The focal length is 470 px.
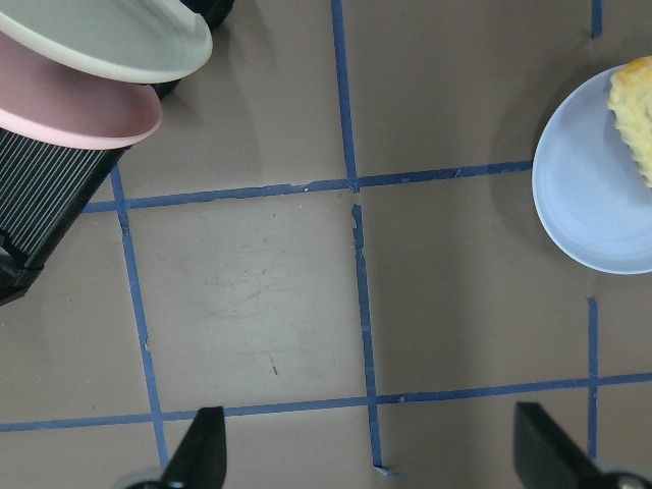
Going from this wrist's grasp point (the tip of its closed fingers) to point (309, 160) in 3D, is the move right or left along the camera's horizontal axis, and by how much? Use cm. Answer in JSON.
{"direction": "left", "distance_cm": 3.3}

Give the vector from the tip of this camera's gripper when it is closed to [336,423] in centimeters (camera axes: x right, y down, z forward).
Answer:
(-0.5, 14.2, 36.6)

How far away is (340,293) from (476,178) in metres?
0.182

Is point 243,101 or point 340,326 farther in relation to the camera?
point 340,326

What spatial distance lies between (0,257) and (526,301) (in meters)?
0.521

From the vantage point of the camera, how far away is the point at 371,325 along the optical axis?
19.89 inches

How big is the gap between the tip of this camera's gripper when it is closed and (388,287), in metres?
0.341

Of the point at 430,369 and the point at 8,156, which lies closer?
the point at 8,156

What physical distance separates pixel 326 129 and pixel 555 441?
39.0 centimetres

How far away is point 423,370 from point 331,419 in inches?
4.57

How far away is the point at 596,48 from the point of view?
451mm

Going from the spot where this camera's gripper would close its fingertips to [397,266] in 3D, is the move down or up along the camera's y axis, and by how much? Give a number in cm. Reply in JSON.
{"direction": "up", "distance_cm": 3.5}

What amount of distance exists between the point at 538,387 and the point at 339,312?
0.233 m

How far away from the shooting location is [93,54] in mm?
314

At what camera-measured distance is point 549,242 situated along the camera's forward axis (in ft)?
1.596

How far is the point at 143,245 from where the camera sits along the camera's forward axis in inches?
19.42

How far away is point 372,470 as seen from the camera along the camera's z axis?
537mm

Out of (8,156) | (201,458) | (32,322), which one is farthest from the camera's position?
(32,322)

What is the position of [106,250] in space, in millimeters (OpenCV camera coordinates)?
(-235, 7, 495)

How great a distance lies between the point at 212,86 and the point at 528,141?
317 millimetres

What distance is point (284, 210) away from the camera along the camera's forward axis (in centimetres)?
48.4

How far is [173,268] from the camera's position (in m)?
0.497

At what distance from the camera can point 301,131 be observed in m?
0.469

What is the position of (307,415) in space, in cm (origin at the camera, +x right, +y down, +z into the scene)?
(-2.6, 19.1, 52.5)

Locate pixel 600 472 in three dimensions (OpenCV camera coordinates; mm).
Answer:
(64, 54, 112)

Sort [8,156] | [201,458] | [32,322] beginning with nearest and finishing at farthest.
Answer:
[201,458] < [8,156] < [32,322]

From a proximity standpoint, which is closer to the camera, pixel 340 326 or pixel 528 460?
pixel 528 460
